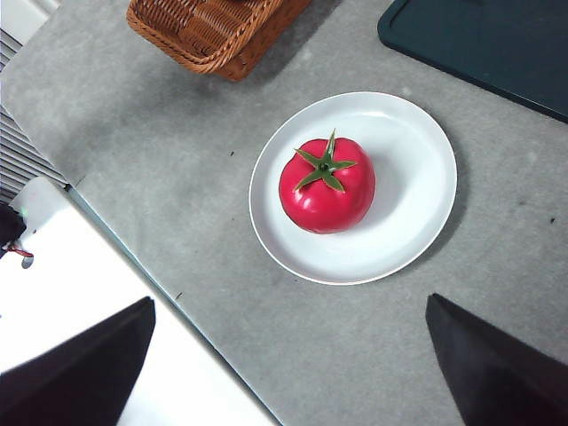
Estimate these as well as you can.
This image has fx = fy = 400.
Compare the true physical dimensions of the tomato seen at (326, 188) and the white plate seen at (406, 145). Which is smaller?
tomato
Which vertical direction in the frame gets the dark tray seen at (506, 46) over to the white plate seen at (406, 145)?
down
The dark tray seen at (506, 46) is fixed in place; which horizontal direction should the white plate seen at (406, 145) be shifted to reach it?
right
